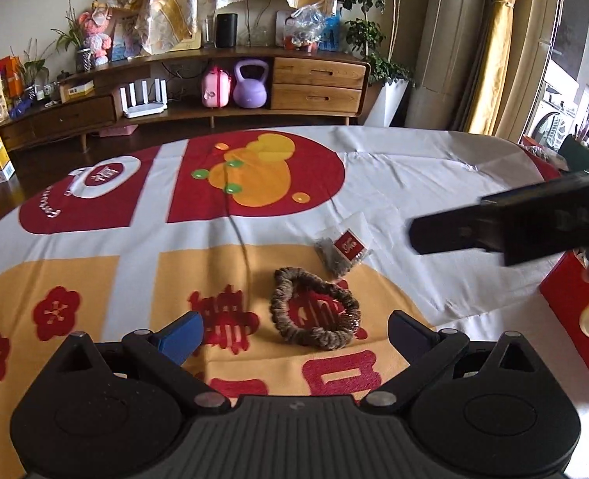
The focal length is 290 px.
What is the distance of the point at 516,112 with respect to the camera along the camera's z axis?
1.188m

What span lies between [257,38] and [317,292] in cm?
166.1

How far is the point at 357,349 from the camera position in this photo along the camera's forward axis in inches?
7.10

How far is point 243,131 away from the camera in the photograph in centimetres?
41.5

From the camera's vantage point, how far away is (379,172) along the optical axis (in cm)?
36.1

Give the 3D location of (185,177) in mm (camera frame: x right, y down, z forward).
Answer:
(-124, -71, 314)

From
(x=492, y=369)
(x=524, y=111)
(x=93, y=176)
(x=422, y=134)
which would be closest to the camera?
(x=492, y=369)

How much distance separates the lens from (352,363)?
173 mm

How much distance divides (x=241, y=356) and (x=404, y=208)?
0.772ft

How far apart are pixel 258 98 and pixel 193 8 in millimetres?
616

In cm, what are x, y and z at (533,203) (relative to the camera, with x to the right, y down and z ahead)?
(7.4, -1.1, 6.8)

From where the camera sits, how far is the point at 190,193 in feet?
0.956

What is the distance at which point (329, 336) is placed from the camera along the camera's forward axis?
17.7cm

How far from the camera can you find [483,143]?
17.81 inches

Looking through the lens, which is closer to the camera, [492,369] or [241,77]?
[492,369]

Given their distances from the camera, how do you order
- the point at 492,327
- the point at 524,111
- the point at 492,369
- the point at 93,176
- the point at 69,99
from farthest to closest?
the point at 524,111
the point at 69,99
the point at 93,176
the point at 492,327
the point at 492,369

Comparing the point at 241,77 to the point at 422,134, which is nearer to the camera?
the point at 422,134

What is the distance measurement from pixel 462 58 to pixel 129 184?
1.701 m

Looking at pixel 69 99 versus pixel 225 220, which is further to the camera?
pixel 69 99

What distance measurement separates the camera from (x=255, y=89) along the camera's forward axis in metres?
1.281

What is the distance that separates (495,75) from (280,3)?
1.221 metres

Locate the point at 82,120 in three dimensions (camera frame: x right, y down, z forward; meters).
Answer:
(-1.096, -0.615, 1.122)

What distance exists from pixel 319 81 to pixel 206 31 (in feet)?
2.228
